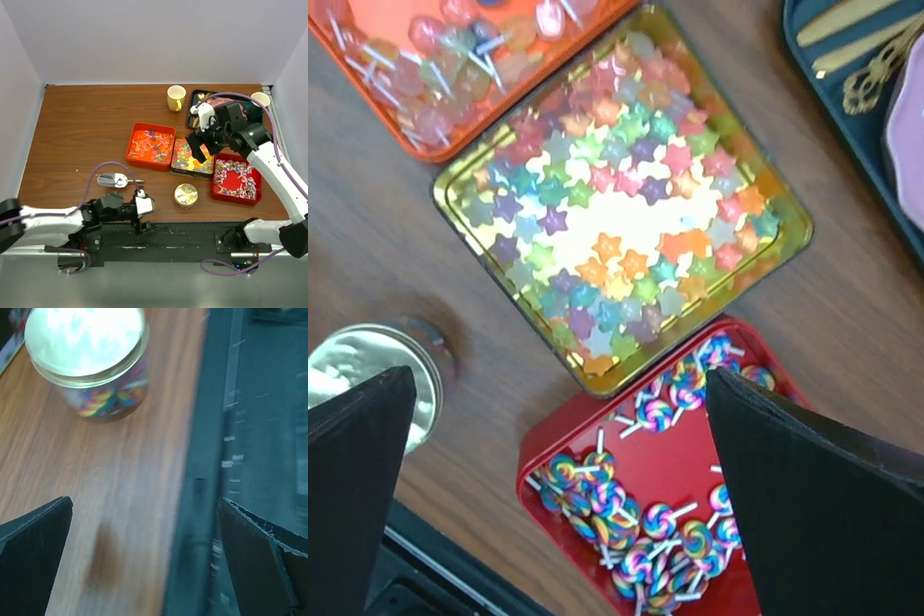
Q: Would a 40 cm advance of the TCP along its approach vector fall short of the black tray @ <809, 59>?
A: no
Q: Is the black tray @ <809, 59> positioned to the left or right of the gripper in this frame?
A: For the black tray @ <809, 59>, it's right.
